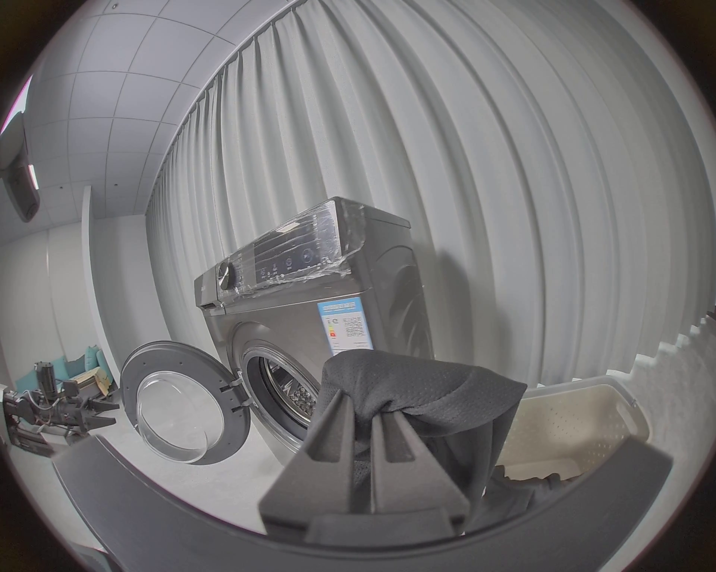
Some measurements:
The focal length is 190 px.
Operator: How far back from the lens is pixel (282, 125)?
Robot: ~82.8 centimetres
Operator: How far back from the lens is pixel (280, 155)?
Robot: ~90.9 centimetres
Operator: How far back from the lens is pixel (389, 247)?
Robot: ~36.3 centimetres
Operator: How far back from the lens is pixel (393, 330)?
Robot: ~30.6 centimetres
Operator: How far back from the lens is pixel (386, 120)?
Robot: ~65.3 centimetres
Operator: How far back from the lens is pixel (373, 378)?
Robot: ~7.9 centimetres
